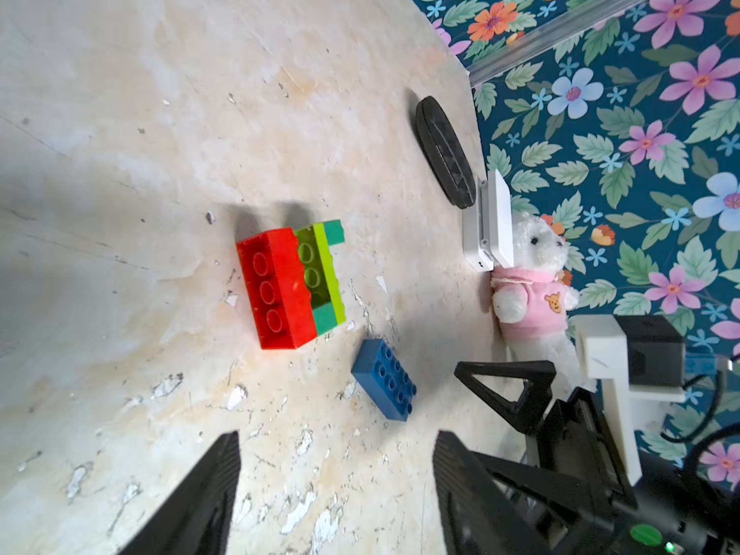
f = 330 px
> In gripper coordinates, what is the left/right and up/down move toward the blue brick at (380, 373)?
right: 2.8cm / down: 9.6cm
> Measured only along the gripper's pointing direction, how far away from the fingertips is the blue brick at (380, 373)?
12.5cm
